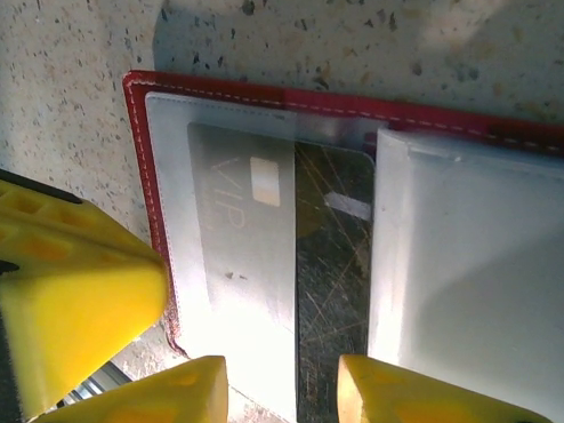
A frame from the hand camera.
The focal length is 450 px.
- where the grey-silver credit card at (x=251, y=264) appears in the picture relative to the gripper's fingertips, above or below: above
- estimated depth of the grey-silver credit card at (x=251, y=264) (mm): 120
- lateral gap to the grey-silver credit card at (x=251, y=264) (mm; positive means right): -8
